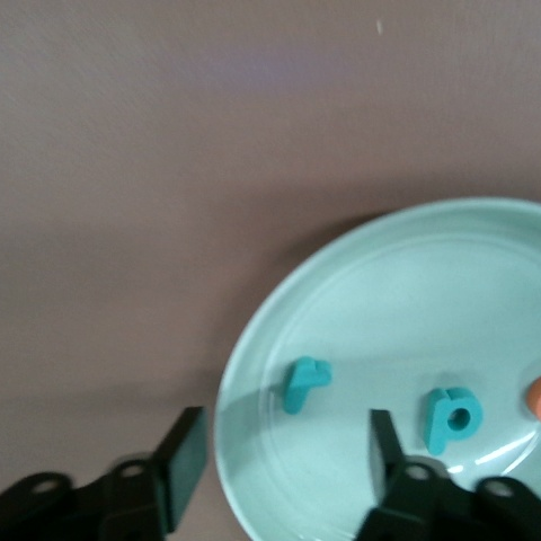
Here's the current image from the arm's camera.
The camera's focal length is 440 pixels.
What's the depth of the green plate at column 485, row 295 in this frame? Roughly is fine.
0.19 m

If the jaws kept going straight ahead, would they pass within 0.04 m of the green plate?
no

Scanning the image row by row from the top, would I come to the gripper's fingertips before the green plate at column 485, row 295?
no

